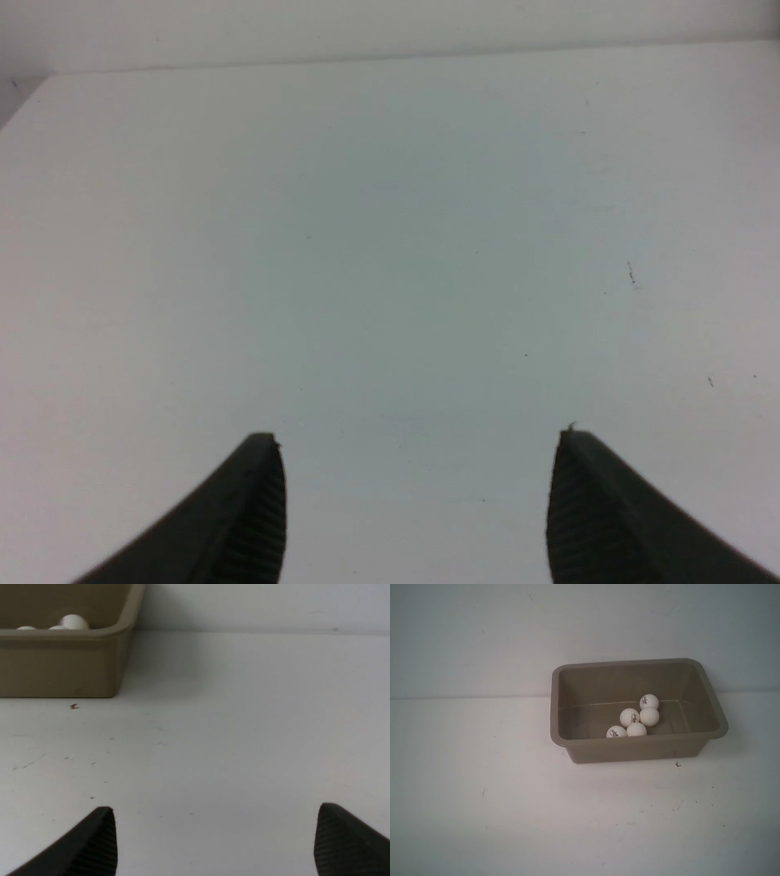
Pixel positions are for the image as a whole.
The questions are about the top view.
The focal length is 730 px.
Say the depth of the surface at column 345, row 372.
32.7 centimeters
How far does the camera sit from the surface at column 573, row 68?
53.2 centimeters
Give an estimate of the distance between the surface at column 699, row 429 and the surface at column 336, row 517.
14.6 centimeters
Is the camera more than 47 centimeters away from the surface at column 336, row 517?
no
